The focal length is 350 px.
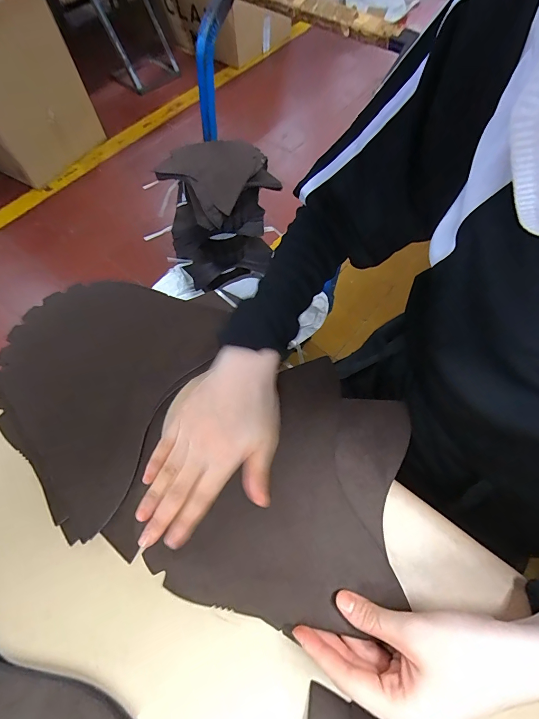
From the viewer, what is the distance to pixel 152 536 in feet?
0.937

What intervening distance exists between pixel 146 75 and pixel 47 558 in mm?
2475

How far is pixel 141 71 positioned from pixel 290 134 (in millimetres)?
1030

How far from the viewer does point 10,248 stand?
1453mm

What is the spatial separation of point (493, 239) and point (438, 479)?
0.921 ft

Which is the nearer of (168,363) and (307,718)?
(307,718)

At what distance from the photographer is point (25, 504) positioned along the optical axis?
1.006 feet

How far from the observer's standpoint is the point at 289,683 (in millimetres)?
255

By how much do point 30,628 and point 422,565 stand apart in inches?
12.07

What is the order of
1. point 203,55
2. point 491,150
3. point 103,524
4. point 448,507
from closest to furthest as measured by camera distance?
point 491,150
point 103,524
point 448,507
point 203,55

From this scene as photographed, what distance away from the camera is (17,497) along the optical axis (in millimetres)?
311

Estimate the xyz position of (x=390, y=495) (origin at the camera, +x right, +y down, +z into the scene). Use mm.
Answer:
(105, 118, 304)

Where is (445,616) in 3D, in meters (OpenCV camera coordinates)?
(0.115, 0.169, 0.231)

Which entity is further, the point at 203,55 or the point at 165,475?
the point at 203,55

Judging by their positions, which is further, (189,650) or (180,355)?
(180,355)

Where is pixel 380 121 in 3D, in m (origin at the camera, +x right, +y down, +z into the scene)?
(0.089, -0.190, 0.282)

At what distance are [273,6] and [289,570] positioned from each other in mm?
982

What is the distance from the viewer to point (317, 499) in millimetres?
304

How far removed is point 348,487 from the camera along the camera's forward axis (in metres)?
0.309

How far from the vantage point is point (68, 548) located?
0.290m

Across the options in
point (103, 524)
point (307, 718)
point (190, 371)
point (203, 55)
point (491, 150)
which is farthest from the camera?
point (203, 55)

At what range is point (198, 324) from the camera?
0.365m

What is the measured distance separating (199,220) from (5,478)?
660 mm
